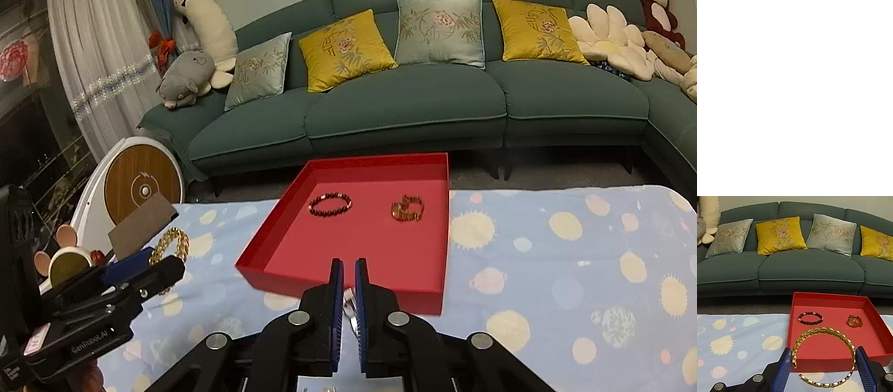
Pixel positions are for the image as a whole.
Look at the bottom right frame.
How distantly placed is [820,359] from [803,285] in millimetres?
689

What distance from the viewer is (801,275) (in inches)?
34.24

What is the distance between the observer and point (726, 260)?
988mm

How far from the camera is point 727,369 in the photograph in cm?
24.6

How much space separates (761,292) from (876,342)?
805mm

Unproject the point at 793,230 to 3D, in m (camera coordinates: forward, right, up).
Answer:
(1.187, -0.033, 0.573)

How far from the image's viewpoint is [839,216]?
131.5cm

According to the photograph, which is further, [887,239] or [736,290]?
[887,239]

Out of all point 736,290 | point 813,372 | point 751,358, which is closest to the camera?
point 813,372

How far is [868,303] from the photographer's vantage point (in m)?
0.397

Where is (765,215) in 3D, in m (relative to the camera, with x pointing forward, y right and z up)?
(1.316, -0.357, 0.836)

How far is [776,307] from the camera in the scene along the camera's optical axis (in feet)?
3.715

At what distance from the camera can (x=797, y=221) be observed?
124.5cm

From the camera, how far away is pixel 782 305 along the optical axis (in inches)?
45.44

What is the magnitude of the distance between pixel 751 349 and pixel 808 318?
7.06 inches

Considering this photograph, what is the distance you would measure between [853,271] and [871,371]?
35.61 inches

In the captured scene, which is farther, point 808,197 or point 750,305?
point 808,197
